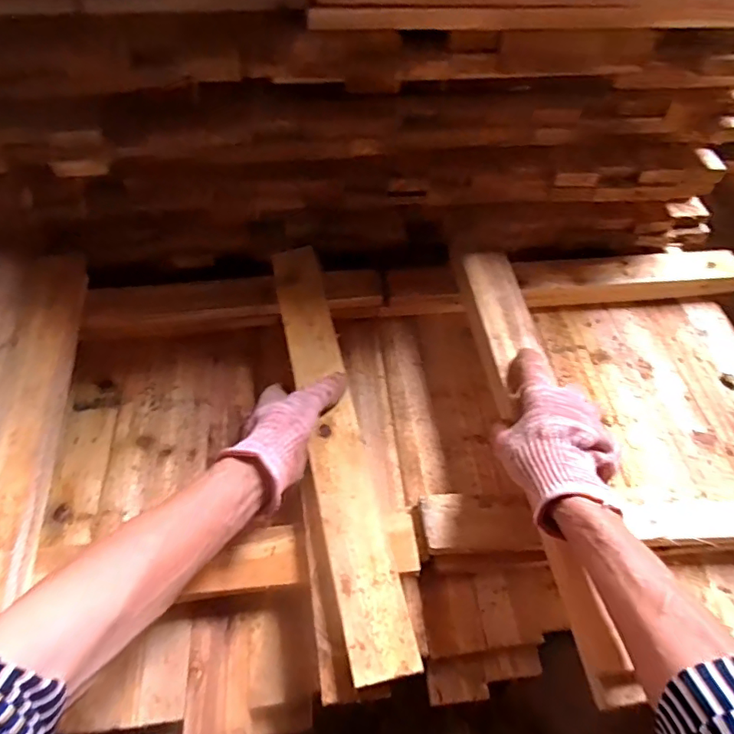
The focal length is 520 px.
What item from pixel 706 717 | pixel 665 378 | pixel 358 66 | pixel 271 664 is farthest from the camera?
pixel 665 378

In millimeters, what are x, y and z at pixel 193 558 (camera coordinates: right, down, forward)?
(-121, 133, 365)

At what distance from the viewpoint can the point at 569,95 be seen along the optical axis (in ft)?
2.001

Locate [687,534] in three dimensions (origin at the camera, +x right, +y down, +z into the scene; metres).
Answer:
(0.298, 0.156, 0.487)

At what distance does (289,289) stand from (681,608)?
0.469m

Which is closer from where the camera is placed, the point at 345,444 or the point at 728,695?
the point at 728,695

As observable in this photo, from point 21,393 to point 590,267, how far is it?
0.684 m

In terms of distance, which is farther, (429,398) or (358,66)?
(429,398)

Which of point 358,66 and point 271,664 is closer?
point 271,664

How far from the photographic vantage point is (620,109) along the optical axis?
0.613 m

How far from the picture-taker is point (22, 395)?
0.519 m

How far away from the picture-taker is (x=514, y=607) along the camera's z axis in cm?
47.9

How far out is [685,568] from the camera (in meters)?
0.510

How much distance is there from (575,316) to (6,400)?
66.8 centimetres

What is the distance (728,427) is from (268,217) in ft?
1.983

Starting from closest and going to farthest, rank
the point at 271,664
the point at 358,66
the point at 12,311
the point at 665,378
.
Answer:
the point at 271,664 < the point at 358,66 < the point at 12,311 < the point at 665,378

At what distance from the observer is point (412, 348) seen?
2.185 ft

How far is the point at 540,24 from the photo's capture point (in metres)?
0.506

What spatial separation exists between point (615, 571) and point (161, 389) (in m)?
0.501

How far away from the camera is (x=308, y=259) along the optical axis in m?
0.636

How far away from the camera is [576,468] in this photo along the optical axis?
1.311ft

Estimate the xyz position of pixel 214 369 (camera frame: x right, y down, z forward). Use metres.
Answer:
(-0.184, 0.003, 0.633)

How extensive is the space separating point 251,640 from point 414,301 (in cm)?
43.5
